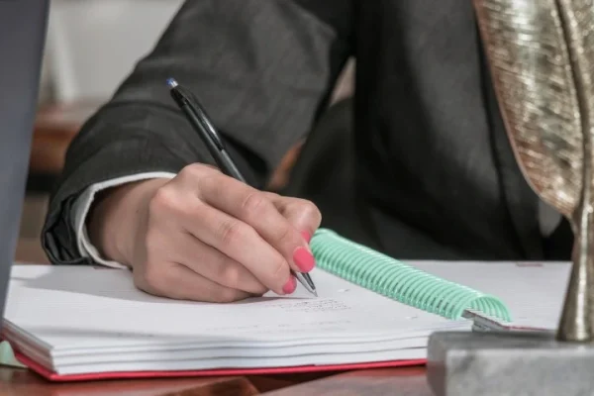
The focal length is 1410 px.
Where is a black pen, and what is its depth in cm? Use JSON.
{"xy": [217, 148], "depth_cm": 68.7}
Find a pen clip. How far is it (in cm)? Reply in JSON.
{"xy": [204, 119], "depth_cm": 69.1}
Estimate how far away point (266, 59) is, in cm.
92.5
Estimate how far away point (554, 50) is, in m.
0.510
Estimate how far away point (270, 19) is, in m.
0.925
